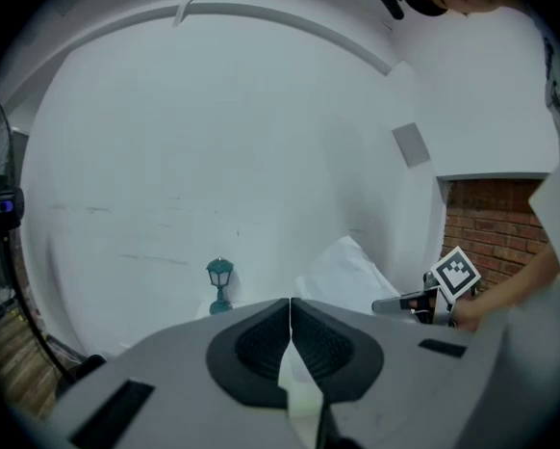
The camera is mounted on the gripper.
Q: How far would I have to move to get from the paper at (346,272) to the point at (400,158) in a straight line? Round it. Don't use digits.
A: thirty-one inches
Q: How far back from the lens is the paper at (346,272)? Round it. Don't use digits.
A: twelve inches
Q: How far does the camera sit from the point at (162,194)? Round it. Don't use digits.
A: fifteen inches
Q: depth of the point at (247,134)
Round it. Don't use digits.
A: seventeen inches
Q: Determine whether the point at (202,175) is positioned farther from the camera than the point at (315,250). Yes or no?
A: no
